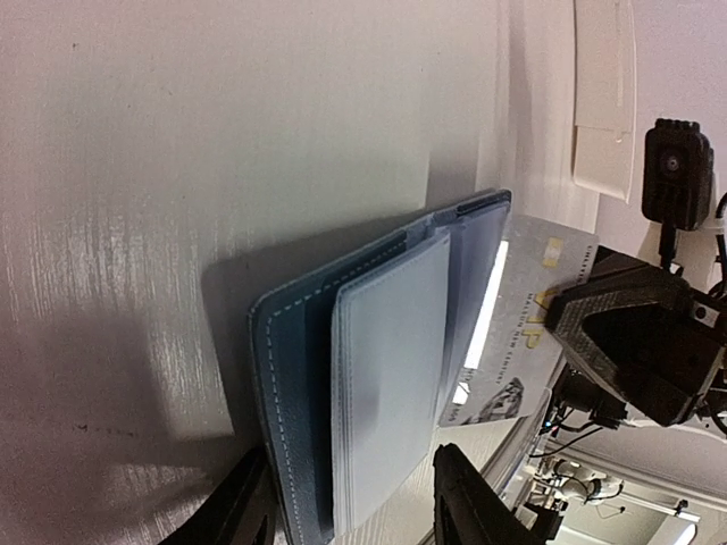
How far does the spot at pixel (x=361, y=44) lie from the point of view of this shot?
Roughly 9 centimetres.
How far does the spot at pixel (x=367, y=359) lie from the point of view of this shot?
Roughly 9 centimetres.
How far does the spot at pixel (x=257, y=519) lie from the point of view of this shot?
Roughly 8 centimetres.
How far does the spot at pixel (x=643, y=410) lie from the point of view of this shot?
Roughly 14 centimetres.
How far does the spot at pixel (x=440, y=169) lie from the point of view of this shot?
Roughly 13 centimetres.
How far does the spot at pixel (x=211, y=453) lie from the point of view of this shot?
Roughly 8 centimetres.
